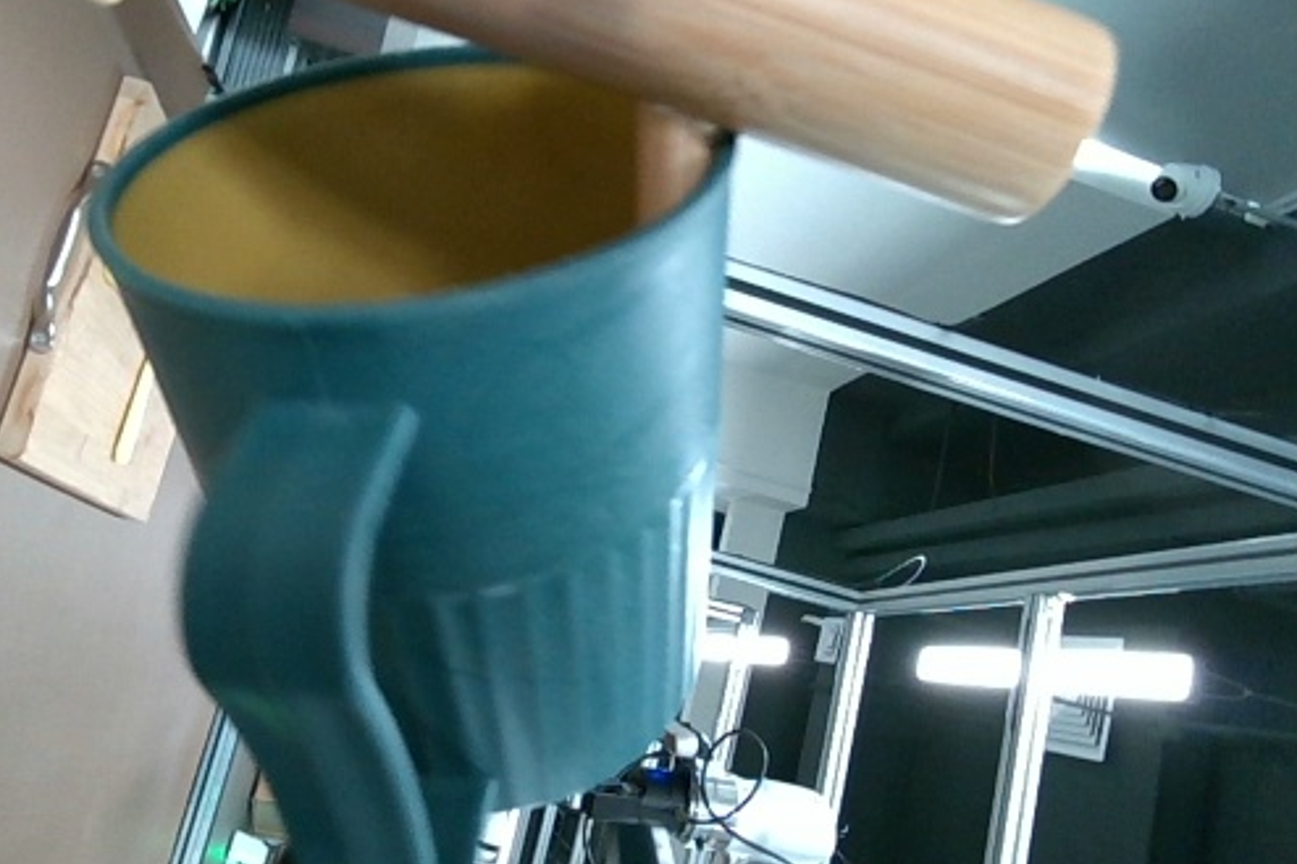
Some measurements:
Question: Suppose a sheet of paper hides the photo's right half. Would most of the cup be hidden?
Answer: No

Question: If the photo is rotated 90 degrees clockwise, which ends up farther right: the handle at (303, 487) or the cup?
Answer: The cup

